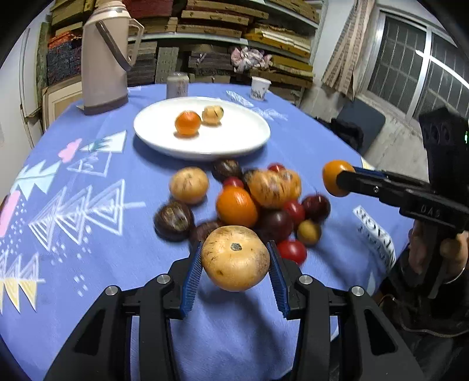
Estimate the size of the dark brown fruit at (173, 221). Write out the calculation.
Physical span ≈ 4.1 cm
Edges: (164, 239), (183, 203)
Apparent span = √((183 - 164)² + (239 - 203)²) = 41 px
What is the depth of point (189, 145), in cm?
28.4
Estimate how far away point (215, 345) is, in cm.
10.7
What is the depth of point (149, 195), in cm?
20.4
